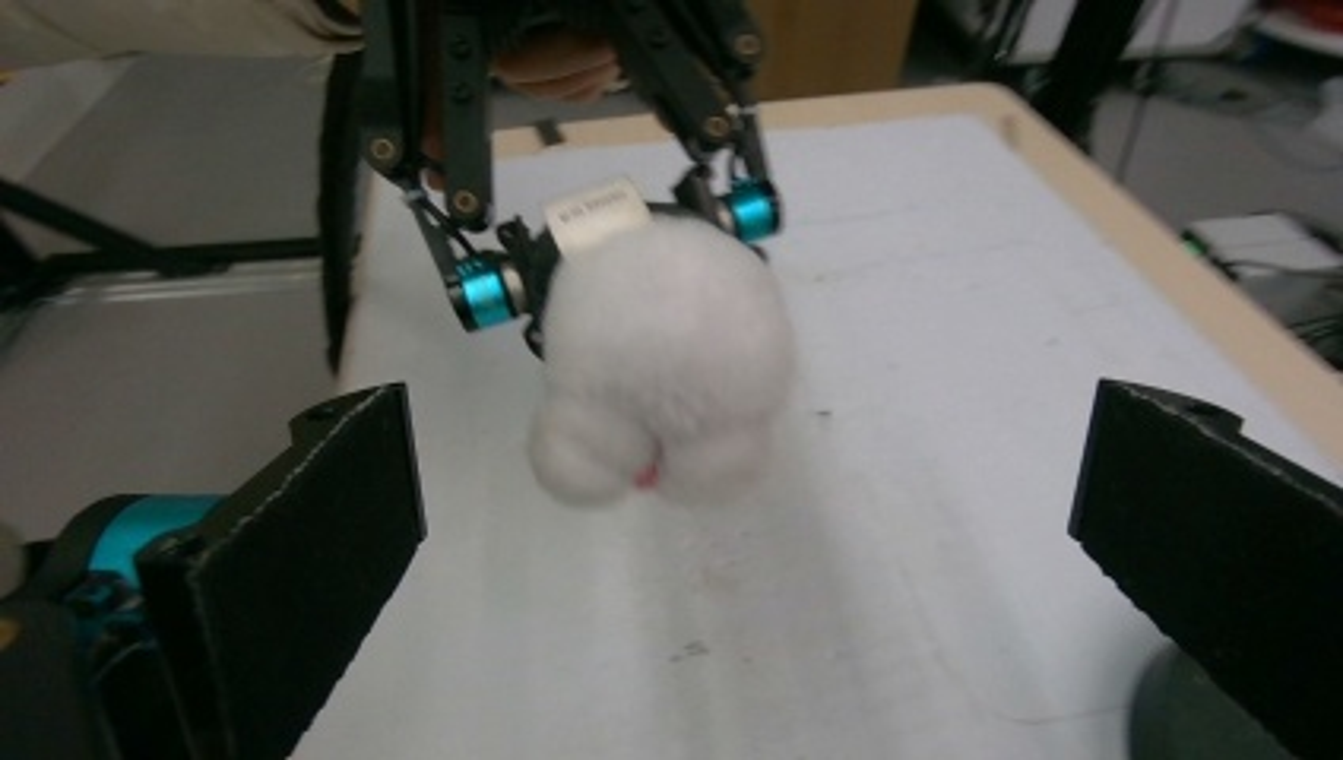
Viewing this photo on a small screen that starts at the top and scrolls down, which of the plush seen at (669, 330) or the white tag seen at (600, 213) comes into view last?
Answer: the plush
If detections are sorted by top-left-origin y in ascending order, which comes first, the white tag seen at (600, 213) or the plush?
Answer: the white tag
